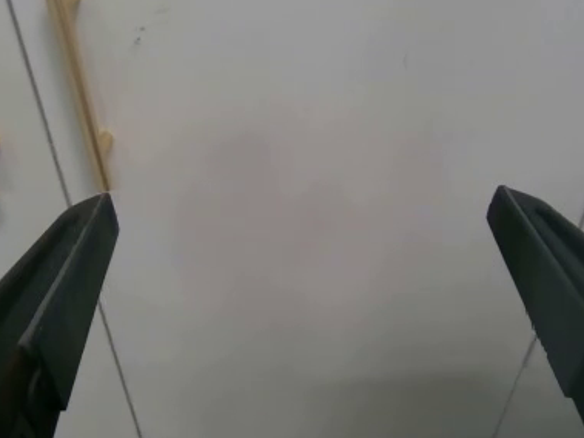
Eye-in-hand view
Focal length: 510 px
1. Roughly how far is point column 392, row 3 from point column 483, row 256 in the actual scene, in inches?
About 8.5 in.
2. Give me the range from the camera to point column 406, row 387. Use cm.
About 50.7 cm.
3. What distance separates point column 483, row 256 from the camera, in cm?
About 41.1 cm.
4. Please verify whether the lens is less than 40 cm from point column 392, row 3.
Yes.
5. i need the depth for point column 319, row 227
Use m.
About 0.382 m.
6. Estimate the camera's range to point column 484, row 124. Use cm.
About 34.2 cm.
